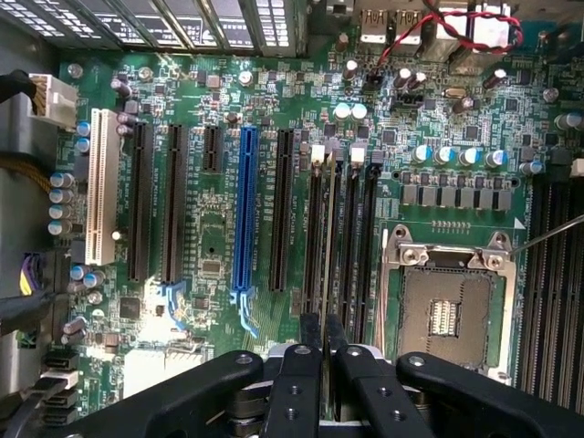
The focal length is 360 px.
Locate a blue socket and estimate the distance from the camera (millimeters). (x=245, y=210), 197 mm
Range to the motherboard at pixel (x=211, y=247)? 205 mm
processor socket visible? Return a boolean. true
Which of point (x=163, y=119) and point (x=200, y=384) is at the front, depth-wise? point (x=200, y=384)
